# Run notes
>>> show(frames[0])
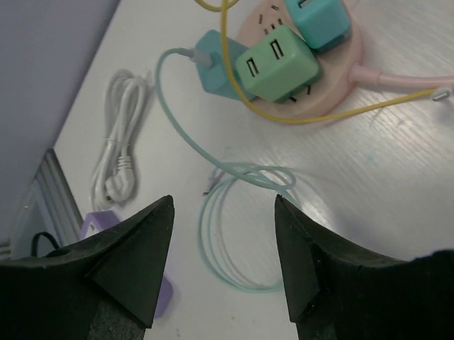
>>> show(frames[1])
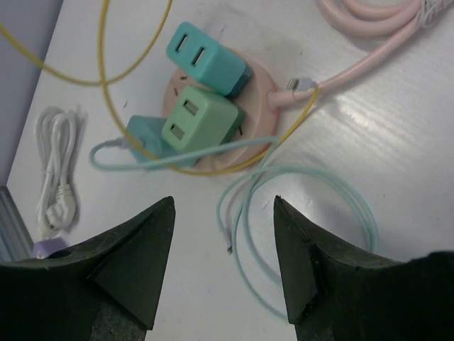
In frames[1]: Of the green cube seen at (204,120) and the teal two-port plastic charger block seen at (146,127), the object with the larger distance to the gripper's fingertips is the teal two-port plastic charger block.
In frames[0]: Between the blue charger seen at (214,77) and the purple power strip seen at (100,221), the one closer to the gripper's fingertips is the blue charger.
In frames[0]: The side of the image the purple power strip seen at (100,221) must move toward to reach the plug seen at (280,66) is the right.
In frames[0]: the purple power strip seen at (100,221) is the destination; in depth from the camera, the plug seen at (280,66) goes farther
